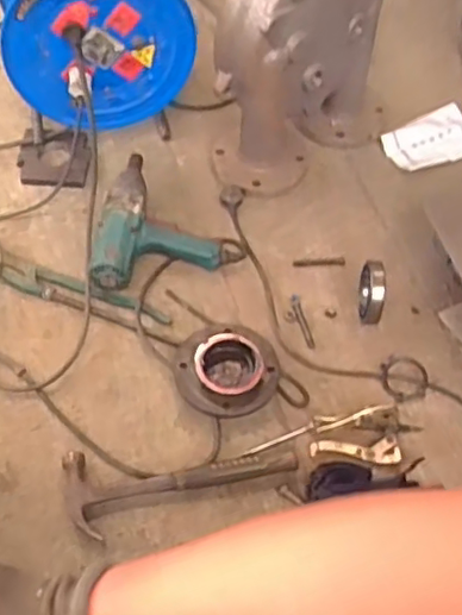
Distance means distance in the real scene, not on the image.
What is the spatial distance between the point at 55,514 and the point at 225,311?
41.0 centimetres

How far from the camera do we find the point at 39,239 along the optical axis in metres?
1.199

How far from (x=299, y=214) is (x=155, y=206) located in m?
0.256

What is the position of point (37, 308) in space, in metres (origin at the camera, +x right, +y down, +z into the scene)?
(-0.308, 0.003, 1.112)

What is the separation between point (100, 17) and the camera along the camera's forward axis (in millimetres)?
1118

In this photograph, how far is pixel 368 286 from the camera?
1.072 m

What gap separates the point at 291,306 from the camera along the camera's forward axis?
1.125 metres

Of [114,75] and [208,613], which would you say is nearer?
[208,613]

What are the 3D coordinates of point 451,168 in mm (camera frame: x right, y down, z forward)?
(385, -239, 1292)

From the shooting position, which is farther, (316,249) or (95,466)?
(316,249)

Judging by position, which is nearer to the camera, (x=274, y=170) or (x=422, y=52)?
(x=274, y=170)

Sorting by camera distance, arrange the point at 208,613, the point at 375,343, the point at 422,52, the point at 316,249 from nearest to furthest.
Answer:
the point at 208,613 → the point at 375,343 → the point at 316,249 → the point at 422,52

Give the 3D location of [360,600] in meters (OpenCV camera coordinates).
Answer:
(0.058, 0.131, 0.306)

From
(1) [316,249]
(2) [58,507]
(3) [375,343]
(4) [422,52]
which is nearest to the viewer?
(2) [58,507]

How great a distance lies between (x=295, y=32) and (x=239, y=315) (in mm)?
429

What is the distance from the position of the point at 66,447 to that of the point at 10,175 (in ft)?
1.818

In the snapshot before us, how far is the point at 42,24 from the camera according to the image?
1105mm

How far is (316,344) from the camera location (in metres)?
1.095

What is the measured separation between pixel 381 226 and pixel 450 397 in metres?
0.328

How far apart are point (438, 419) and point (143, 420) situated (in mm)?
430

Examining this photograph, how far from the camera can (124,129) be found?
134.2cm

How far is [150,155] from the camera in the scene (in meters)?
1.328

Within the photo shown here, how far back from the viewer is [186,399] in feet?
3.317
